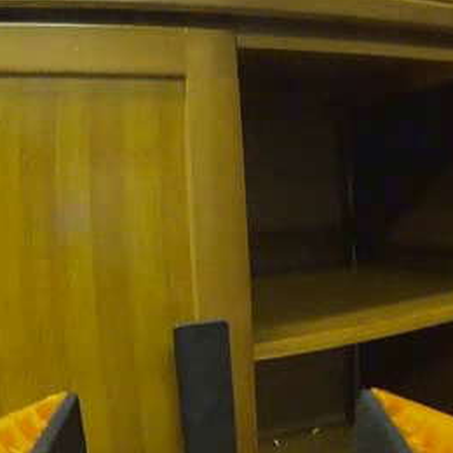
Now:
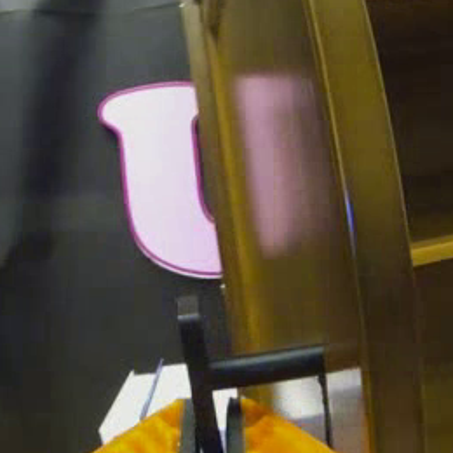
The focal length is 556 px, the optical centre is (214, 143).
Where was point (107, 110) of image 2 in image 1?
out of view
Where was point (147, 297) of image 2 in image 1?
out of view
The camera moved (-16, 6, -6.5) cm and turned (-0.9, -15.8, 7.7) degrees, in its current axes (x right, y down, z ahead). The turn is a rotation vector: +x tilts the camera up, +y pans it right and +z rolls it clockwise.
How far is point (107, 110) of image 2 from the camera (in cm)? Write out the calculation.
In image 1: out of view, so can't triangulate
Depth by eye ≈ 68.8 cm
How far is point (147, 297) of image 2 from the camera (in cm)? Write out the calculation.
In image 1: out of view, so can't triangulate
Depth by eye ≈ 67.2 cm
